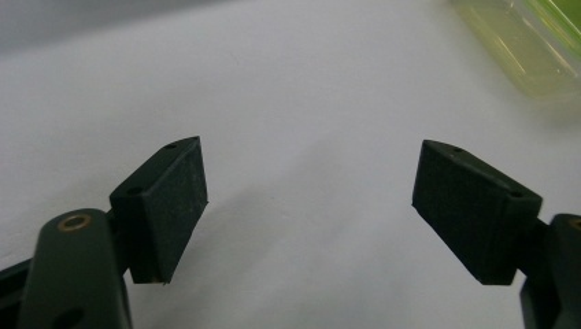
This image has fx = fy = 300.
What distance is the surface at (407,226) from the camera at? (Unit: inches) About 6.1 inches.
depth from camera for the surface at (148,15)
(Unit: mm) About 175 millimetres.
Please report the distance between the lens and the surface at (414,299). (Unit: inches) About 5.4 inches.
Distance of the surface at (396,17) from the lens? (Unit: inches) About 9.6 inches.
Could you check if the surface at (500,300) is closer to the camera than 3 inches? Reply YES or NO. NO.
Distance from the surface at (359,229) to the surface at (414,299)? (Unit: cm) About 3.9 centimetres.
